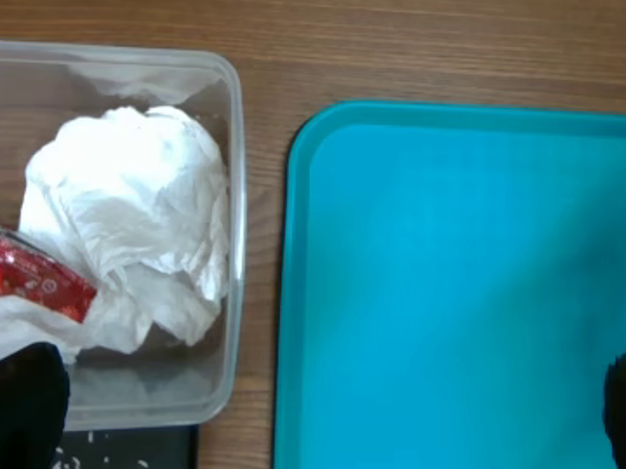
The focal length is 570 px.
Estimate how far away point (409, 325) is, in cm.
38.1
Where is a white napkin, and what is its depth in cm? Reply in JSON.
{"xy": [126, 193], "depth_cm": 34.7}
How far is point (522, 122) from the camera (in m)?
0.404
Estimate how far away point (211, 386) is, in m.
0.309
